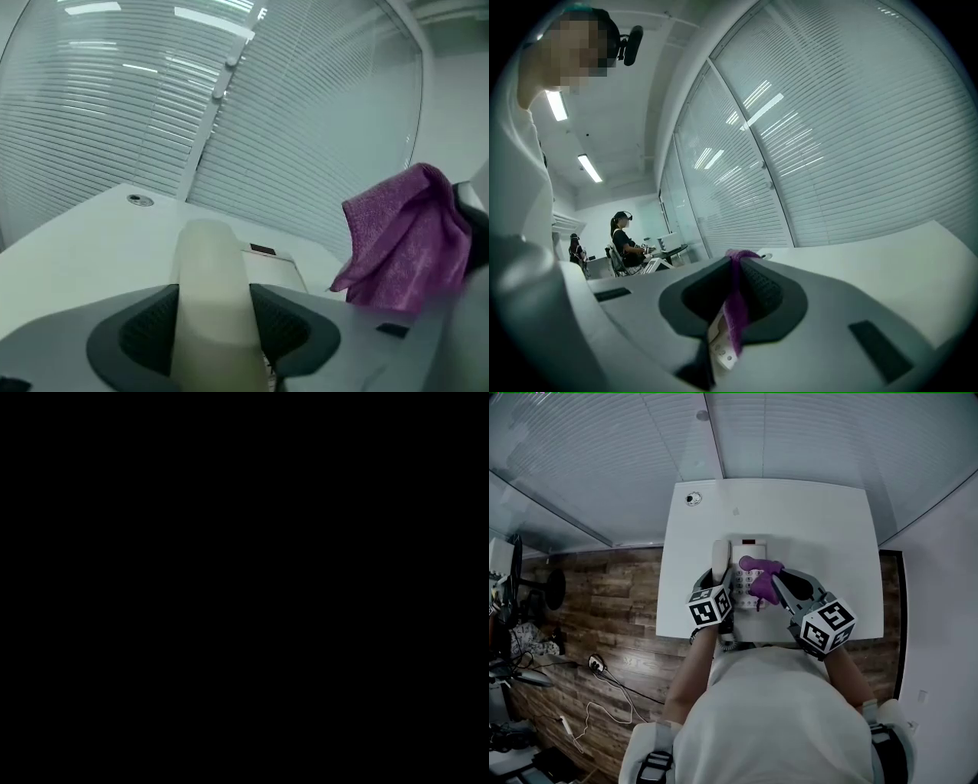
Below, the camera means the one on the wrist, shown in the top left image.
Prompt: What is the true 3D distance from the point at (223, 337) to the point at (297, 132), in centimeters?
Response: about 58.0 centimeters

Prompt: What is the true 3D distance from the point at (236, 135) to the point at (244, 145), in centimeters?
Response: about 4.1 centimeters

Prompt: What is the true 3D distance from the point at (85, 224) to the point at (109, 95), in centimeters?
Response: about 41.6 centimeters

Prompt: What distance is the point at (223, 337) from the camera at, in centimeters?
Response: about 7.0 centimeters

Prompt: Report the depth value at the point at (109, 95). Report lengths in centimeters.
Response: about 32.0 centimeters

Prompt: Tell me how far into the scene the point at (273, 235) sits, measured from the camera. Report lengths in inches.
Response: about 21.1 inches

